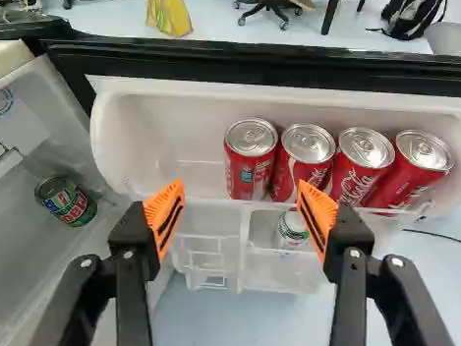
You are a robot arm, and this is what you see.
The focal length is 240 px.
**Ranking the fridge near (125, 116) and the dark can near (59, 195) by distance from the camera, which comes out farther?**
the dark can

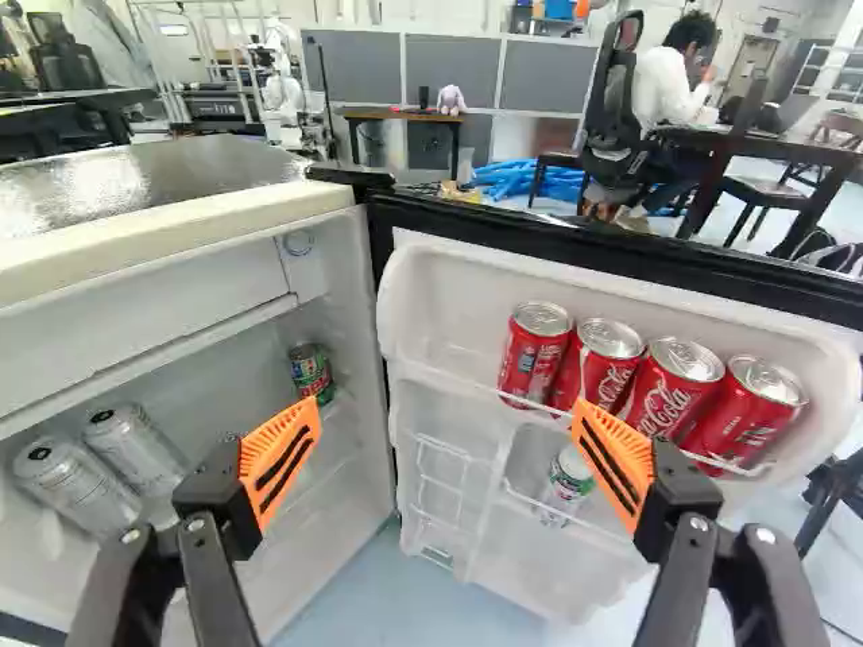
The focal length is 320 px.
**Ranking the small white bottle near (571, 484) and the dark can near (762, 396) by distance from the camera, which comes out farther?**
the small white bottle

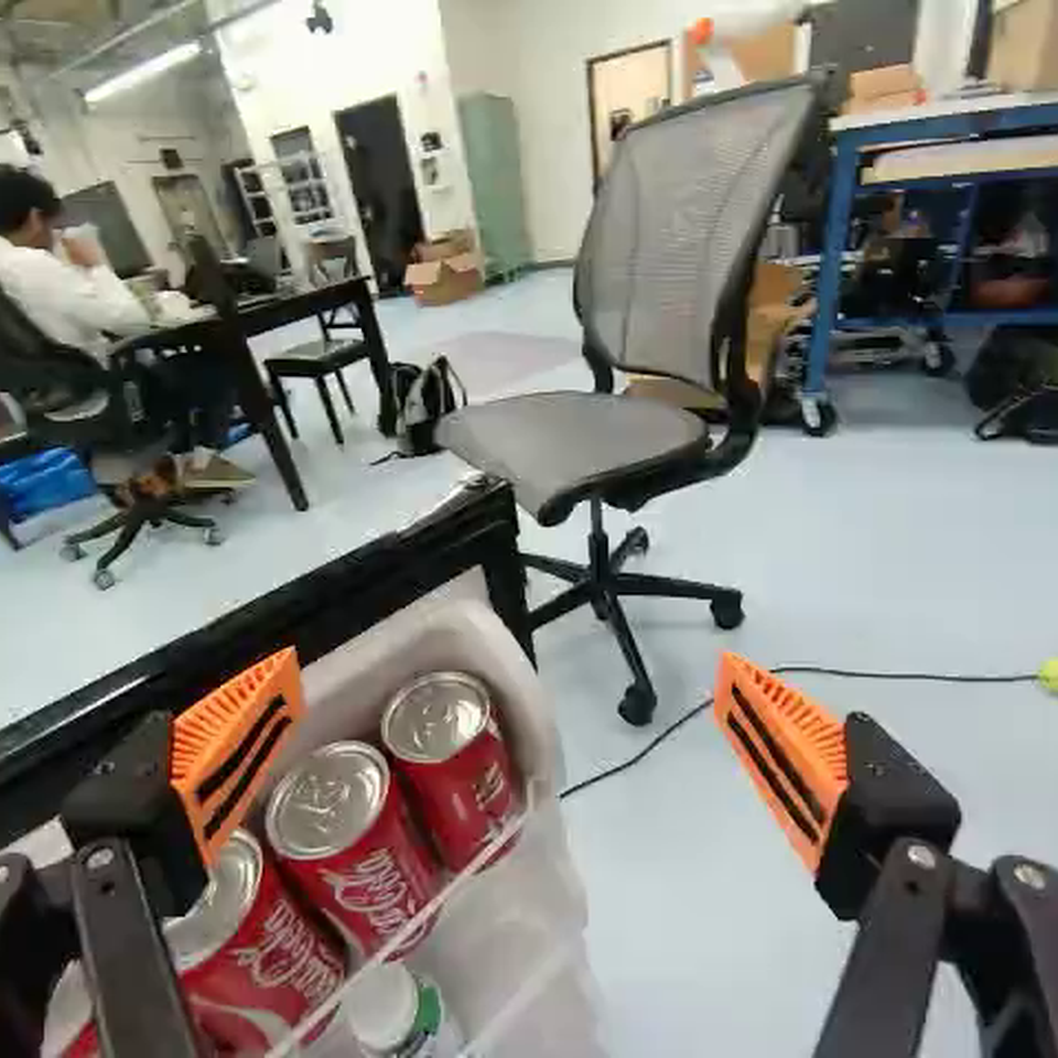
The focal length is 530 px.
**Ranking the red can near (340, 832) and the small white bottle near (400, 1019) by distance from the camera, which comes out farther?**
the small white bottle

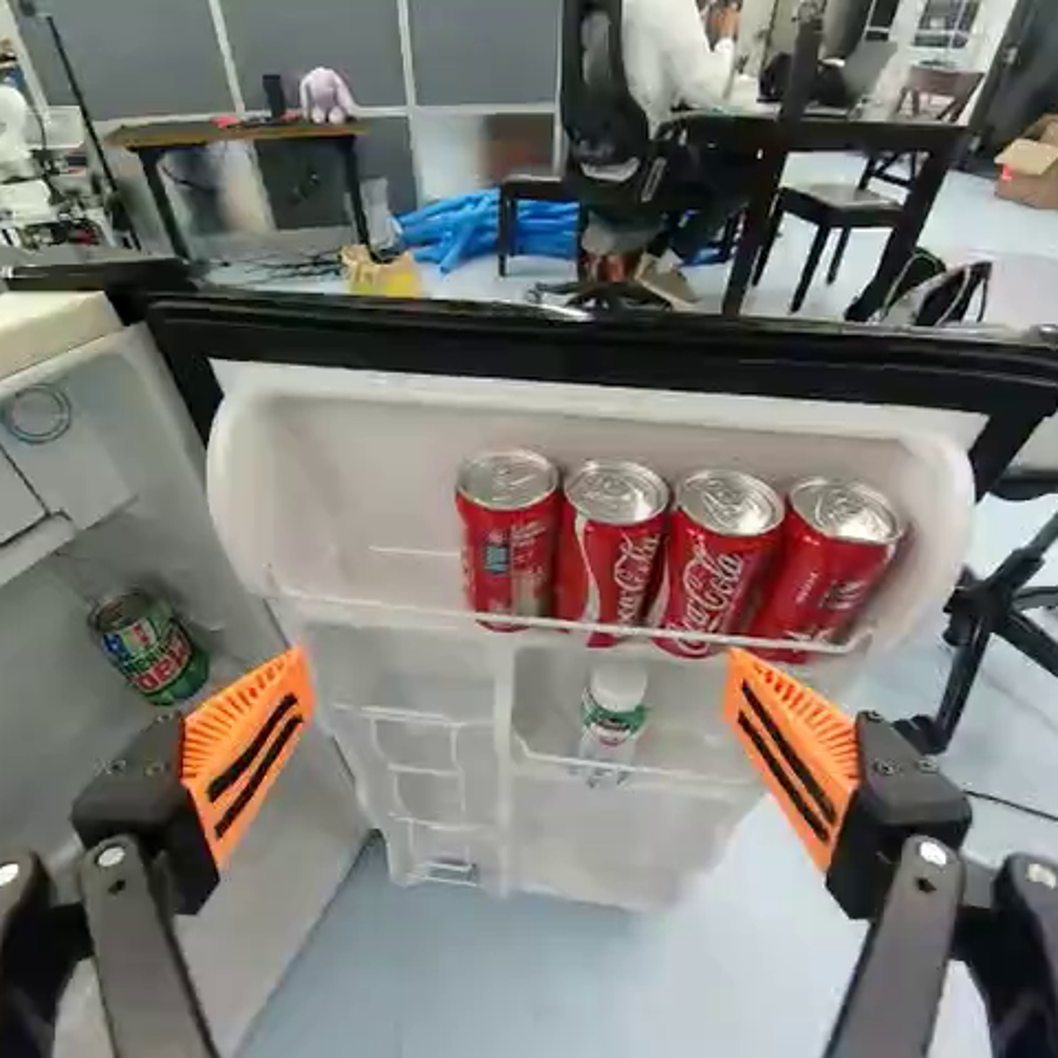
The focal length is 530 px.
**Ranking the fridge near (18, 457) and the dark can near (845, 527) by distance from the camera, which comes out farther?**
the fridge

